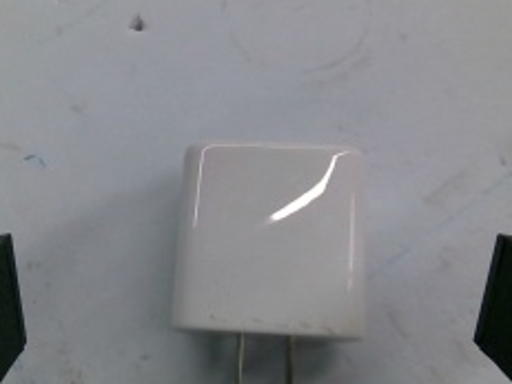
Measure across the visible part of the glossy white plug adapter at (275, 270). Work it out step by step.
True span ≈ 4.5 cm
Opposite edges: (177, 267), (365, 274)
Span in pixels = sqrt((365 - 177)^2 + (274 - 267)^2) = 188 px
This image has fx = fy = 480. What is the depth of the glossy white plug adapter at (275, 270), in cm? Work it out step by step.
Depth = focal length * true span / span in pixels = 480 * 4.5 / 188 = 11.5 cm
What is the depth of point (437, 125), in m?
0.152
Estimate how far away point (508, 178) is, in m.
0.147
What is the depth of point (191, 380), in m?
0.137
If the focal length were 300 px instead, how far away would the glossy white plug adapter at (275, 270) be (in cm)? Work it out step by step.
Depth = focal length * true span / span in pixels = 300 * 4.5 / 188 = 7.2 cm
